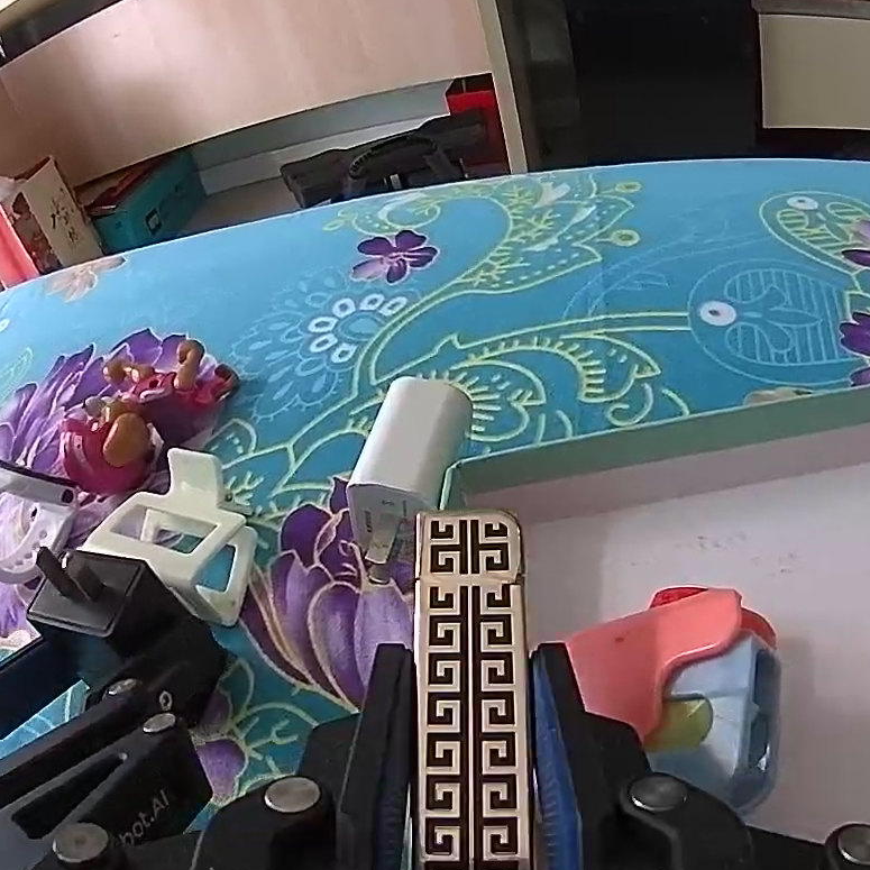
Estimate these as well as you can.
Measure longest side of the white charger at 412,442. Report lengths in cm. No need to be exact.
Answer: 6 centimetres.
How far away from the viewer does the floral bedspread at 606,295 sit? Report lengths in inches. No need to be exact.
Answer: 11 inches.
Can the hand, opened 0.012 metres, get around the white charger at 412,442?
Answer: No.
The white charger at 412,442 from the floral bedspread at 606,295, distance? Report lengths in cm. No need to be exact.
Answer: 13 centimetres.
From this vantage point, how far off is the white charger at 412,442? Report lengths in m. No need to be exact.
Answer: 0.20 metres.
